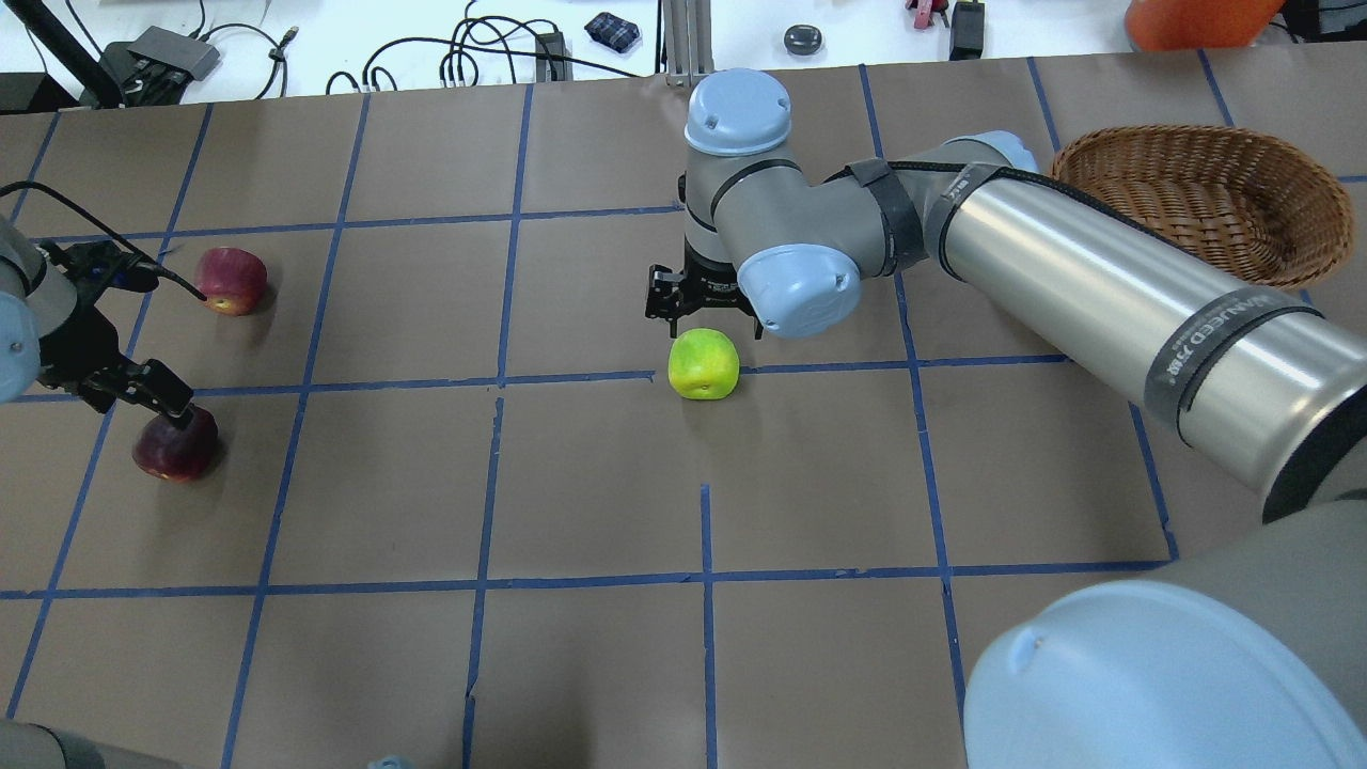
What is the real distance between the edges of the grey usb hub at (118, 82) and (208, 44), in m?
0.151
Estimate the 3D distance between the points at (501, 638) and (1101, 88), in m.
1.051
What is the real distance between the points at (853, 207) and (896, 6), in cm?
90.3
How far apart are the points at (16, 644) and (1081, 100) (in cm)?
144.1
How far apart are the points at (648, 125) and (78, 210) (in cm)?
78.5
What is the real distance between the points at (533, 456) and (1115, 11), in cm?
114.3
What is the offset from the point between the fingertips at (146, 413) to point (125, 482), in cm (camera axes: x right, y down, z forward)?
-8.5, 8.3, 8.4
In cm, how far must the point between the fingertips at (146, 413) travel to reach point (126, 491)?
14.8
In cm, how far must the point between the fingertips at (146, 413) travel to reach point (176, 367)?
16.6
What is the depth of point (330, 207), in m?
1.020
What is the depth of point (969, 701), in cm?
25.5
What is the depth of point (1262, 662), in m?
0.187
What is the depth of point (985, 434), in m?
0.833
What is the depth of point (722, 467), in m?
0.832
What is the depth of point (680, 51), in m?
1.014
